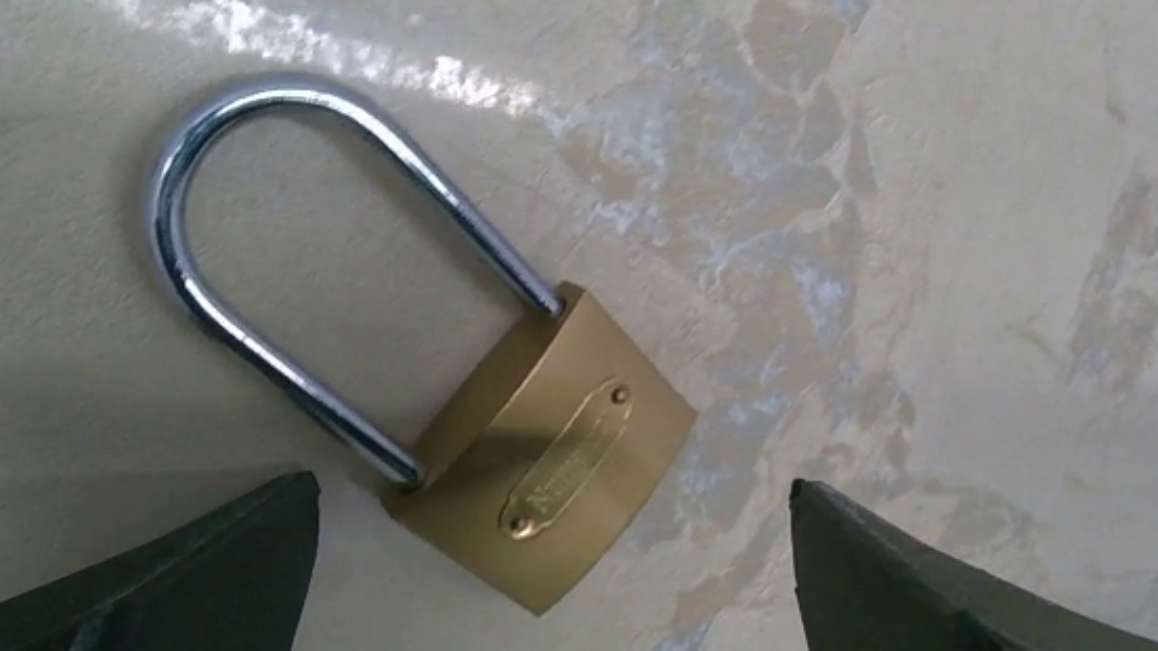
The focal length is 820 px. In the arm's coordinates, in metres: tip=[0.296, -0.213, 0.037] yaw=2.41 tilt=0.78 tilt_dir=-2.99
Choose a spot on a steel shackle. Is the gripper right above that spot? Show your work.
Steel shackle: at (267, 95)
Spot straight below the gripper: (519, 479)
Offset right in the picture ~ -0.039 m
Offset up in the picture ~ 0.070 m
Picture right, in the arm's axes = (cos(yaw), sin(yaw)) = (cos(2.41), sin(2.41)) = (-0.744, 0.668)
Picture up, in the arm's axes = (-sin(yaw), cos(yaw)) = (-0.668, -0.744)
Move = offset right * picture right + offset up * picture up = -0.039 * (-0.744, 0.668) + 0.070 * (-0.668, -0.744) = (-0.018, -0.078) m
Goal = tip + move = (0.296, -0.213) + (-0.018, -0.078) = (0.278, -0.291) m
Length of the move = sqrt((-0.018)**2 + (-0.078)**2) = 0.080 m
Lined up (within 0.02 m)? 0.080 >= 0.02, so no
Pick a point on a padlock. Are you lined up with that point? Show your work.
Padlock: at (542, 458)
Spot straight below the gripper: (519, 479)
Offset right in the picture ~ 0.004 m
Offset up in the picture ~ 0.004 m
Picture right, in the arm's axes = (cos(yaw), sin(yaw)) = (cos(2.41), sin(2.41)) = (-0.744, 0.668)
Picture up, in the arm's axes = (-sin(yaw), cos(yaw)) = (-0.668, -0.744)
Move = offset right * picture right + offset up * picture up = 0.004 * (-0.744, 0.668) + 0.004 * (-0.668, -0.744) = (-0.006, 0.000) m
Goal = tip + move = (0.296, -0.213) + (-0.006, 0.000) = (0.290, -0.213) m
Length of the move = sqrt((-0.006)**2 + 0.000**2) = 0.006 m
Lined up (within 0.02 m)? 0.006 < 0.02, so yes
